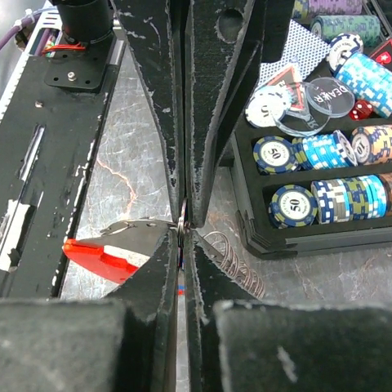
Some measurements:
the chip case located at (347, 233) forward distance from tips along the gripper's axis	8.3 cm
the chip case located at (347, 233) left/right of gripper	right
